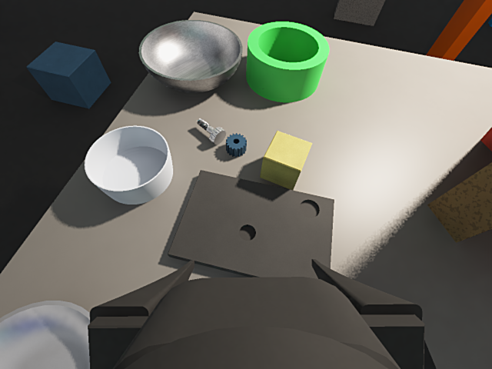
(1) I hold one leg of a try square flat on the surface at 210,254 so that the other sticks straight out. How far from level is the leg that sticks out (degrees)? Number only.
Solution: 90
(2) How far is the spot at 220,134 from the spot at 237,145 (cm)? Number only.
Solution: 2.4
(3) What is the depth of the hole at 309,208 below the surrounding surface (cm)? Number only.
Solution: 0.3
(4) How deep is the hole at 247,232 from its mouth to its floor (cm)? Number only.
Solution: 0.5
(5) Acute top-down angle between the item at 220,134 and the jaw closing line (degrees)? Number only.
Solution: 44
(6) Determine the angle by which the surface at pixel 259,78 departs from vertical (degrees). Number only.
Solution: 0
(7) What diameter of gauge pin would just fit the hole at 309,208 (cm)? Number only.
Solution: 1.9
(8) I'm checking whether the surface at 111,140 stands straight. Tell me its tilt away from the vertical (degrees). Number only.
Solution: 4
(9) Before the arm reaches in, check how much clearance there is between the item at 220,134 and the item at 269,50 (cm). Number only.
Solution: 8.5
